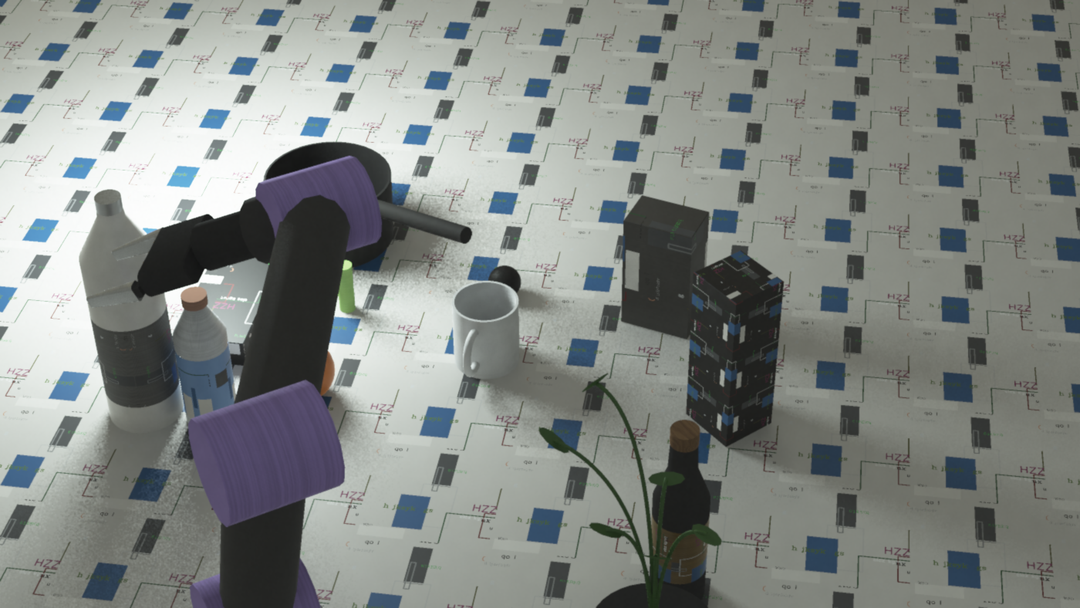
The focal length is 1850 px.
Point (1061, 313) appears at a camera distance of 2.4 metres.
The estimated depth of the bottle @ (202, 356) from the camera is 2.1 metres.
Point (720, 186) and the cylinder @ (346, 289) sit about 0.6 metres from each other.
